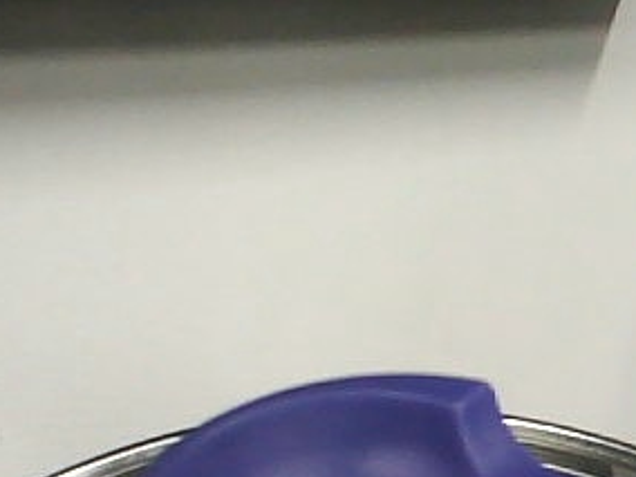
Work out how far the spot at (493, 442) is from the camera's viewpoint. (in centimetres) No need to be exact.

13

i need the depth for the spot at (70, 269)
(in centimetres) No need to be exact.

47

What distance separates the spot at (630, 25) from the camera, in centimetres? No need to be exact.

56

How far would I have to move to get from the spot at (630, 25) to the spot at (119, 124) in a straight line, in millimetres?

268

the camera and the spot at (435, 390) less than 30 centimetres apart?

Yes.

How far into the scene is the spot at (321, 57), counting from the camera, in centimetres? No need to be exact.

50

